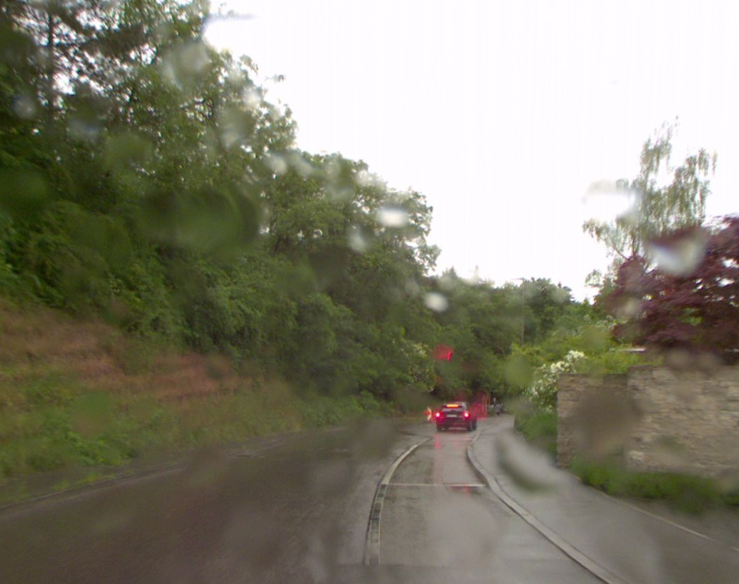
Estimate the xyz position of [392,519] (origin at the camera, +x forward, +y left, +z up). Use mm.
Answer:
(8743, -282, -2986)

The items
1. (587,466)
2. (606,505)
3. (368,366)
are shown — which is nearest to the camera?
(606,505)

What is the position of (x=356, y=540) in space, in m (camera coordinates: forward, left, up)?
(7.35, 0.17, -2.76)

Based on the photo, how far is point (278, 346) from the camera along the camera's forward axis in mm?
33371

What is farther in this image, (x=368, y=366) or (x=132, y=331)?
(x=368, y=366)

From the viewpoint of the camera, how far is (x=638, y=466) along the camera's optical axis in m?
11.0

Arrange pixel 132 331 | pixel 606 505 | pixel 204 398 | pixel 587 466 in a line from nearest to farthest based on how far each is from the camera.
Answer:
1. pixel 606 505
2. pixel 587 466
3. pixel 132 331
4. pixel 204 398

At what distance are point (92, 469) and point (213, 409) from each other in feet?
31.9

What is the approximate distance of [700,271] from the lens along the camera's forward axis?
36.9 ft

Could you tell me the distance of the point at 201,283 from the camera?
2585 cm

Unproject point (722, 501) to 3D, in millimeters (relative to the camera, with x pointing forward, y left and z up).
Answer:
(10152, -5195, -3094)

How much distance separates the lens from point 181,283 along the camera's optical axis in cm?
2494

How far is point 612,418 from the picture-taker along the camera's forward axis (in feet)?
49.2

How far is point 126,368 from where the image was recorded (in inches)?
763

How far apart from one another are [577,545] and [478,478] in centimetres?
686

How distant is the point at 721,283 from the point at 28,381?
13.8 metres

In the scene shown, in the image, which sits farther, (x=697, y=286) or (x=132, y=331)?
(x=132, y=331)

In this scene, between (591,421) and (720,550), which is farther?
(591,421)

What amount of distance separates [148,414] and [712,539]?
1499 cm

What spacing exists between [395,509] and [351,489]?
2.24 metres

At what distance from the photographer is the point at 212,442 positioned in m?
21.8

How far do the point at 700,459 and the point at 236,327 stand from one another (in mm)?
19031

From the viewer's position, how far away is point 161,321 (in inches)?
856
